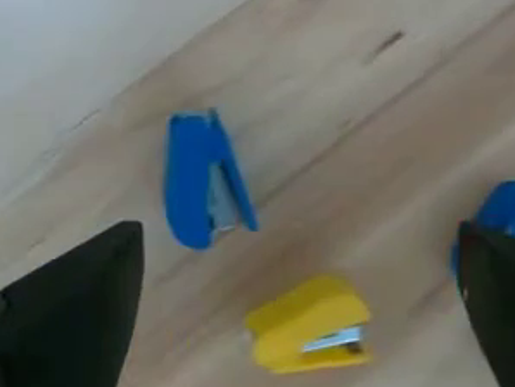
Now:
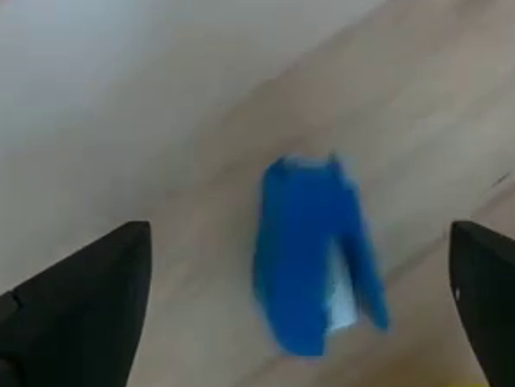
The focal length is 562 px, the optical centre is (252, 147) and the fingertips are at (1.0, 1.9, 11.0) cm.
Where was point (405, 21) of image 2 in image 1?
[265, 11]
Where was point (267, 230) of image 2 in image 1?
[165, 162]
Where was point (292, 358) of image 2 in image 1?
[187, 250]
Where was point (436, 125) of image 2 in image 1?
[292, 85]
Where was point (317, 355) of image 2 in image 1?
[205, 247]
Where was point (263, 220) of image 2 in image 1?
[168, 157]
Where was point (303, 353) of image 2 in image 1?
[194, 246]
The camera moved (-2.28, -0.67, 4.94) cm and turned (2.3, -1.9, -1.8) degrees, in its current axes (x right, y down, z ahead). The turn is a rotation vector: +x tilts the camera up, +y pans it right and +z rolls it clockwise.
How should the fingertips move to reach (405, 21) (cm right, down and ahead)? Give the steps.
In image 1: (265, 11)
Lens distortion: small
With the camera's turn undone = (265, 11) rotated by (-2.3, 1.9, 1.8) degrees = (287, 35)
Disparity in x = 287 - 405 = -118 px
Pixels from centre = 287 - 252 = 35 px
Depth = (focal length * move right - pixels from centre * move ahead) / disparity = (562 * (-2.28) - 35 * 4.94) / (-118) = (-1281.36 - 172.9) / (-118) = -1454.26 / (-118) = 12.3 cm
Right of the camera = (x - centre x) * depth / focal length = (405 - 252) * 12.3 / 562 = 3.3 cm
Down from the camera = (y - centre y) * depth / focal length = (21 - 147) * 12.3 / 562 = -2.8 cm
From the fingertips = (right, down, depth) - fingertips = (3.3, -2.8, 12.3) - (1.0, 1.9, 11.0) = (2.3, -4.7, 1.3) cm
If I closed now, would that point be between the fingertips? no
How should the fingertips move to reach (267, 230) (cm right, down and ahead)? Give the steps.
In image 1: (165, 162)
Lens distortion: small
With the camera's turn undone = (165, 162) rotated by (-2.3, 1.9, 1.8) degrees = (183, 182)
Disparity in x = 183 - 267 = -84 px
Pixels from centre = 183 - 252 = -69 px
Depth = (focal length * move right - pixels from centre * move ahead) / disparity = (562 * (-2.28) - (-69) * 4.94) / (-84) = (-1281.36 - (-340.86)) / (-84) = -940.5 / (-84) = 11.2 cm
Right of the camera = (x - centre x) * depth / focal length = (267 - 252) * 11.2 / 562 = 0.3 cm
Down from the camera = (y - centre y) * depth / focal length = (230 - 147) * 11.2 / 562 = 1.7 cm
From the fingertips = (right, down, depth) - fingertips = (0.3, 1.7, 11.2) - (1.0, 1.9, 11.0) = (-0.7, -0.2, 0.2) cm
If I closed now, would that point be between the fingertips? yes
